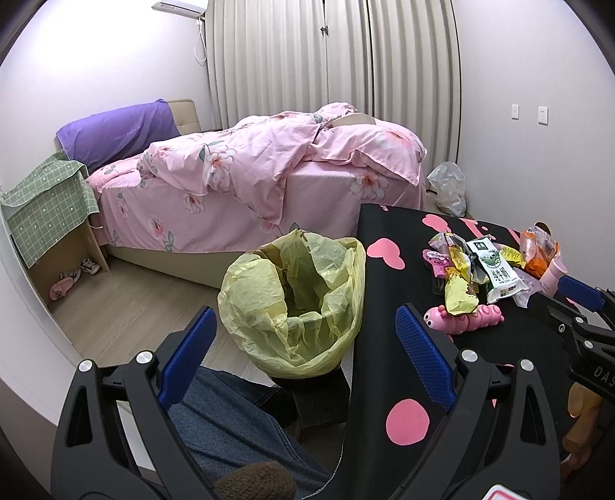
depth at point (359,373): 22 centimeters
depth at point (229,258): 89 centimeters
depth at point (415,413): 16 centimeters
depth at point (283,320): 29 centimeters
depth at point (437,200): 173 centimeters
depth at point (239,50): 186 centimeters
